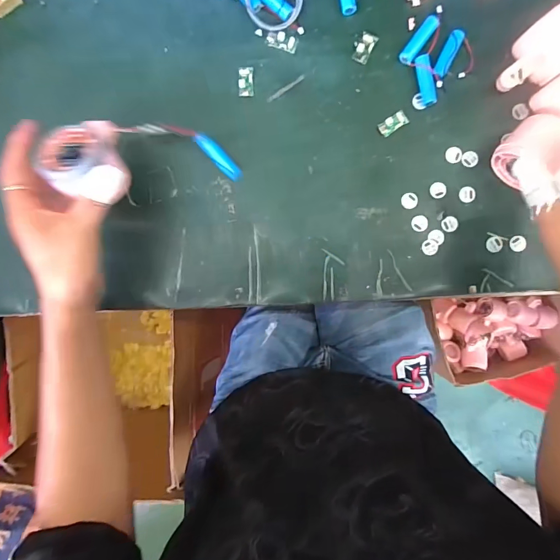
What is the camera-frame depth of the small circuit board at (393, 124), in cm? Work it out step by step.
Edges: (379, 132), (405, 115)
Physical span parallel to the image plane ≈ 3.4 cm
Span in pixels = √((405 - 379)² + (132 - 115)²) = 31 px
Focal length ≈ 380 px
Depth = focal length × physical span / span in pixels = 380 × 3.4 / 31 = 41.7 cm
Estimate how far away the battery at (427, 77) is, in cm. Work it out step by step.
Edges: (420, 55), (430, 105)
Physical span parallel to the image plane ≈ 5.4 cm
Span in pixels = √((430 - 420)² + (105 - 55)²) = 51 px
Depth = focal length × physical span / span in pixels = 380 × 5.4 / 51 = 40.2 cm
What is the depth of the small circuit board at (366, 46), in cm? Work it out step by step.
Edges: (370, 33), (355, 61)
Physical span parallel to the image plane ≈ 3.4 cm
Span in pixels = √((370 - 355)² + (61 - 33)²) = 32 px
Depth = focal length × physical span / span in pixels = 380 × 3.4 / 32 = 40.4 cm
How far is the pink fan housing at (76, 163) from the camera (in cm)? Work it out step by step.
Edges: (34, 166), (126, 167)
Physical span parallel to the image plane ≈ 8.0 cm
Span in pixels = √((126 - 34)² + (167 - 166)²) = 92 px
Depth = focal length × physical span / span in pixels = 380 × 8.0 / 92 = 33.0 cm
